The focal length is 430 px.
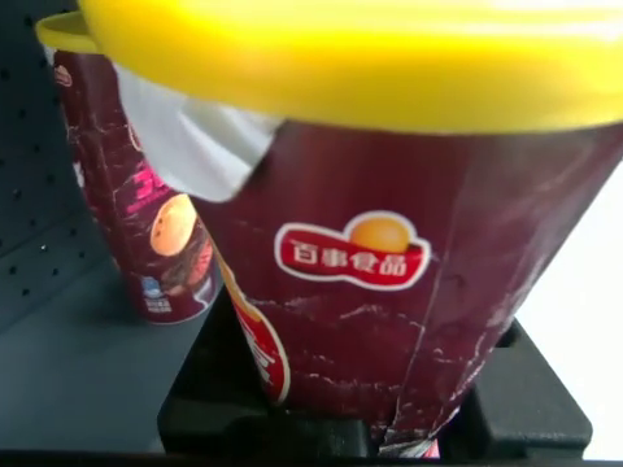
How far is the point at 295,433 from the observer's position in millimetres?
67

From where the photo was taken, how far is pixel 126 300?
33.2 centimetres

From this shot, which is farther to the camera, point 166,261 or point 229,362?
point 166,261

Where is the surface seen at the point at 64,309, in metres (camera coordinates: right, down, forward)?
(-0.187, 0.058, 0.319)

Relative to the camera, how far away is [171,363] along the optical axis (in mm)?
292

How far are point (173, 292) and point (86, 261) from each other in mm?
105

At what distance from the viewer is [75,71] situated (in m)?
0.187

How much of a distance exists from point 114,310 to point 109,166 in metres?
0.151

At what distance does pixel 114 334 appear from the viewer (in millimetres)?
308

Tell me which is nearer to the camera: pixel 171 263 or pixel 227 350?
pixel 227 350

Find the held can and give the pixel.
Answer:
(392, 260)

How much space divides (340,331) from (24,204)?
0.303 m

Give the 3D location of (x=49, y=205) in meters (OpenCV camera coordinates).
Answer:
(-0.186, -0.020, 0.300)

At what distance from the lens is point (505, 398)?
71mm

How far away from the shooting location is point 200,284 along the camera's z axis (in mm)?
301

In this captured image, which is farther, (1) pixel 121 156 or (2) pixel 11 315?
(2) pixel 11 315

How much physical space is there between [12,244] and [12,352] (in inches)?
2.92

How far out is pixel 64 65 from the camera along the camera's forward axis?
18.7 centimetres
